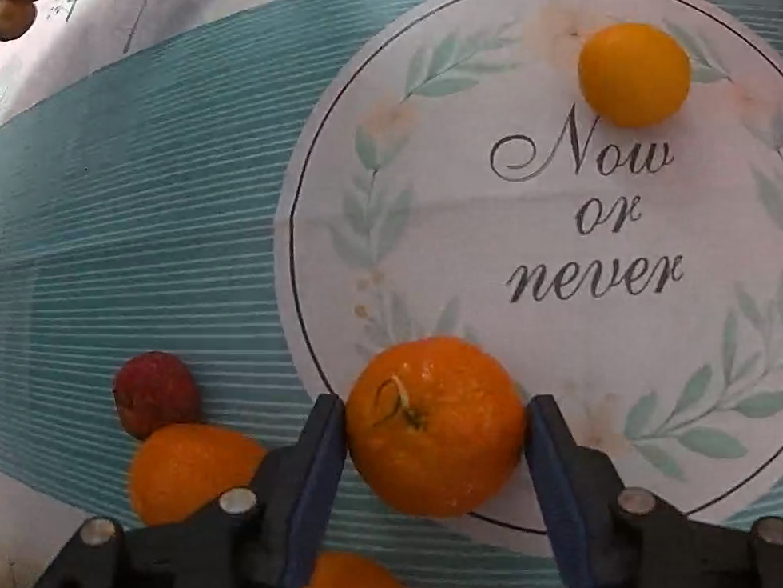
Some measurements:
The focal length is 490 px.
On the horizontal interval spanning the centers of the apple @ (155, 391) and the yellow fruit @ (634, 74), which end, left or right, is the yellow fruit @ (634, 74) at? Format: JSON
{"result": "right"}
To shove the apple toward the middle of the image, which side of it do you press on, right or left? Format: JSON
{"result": "left"}
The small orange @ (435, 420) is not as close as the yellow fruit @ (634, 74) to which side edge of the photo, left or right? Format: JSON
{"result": "right"}
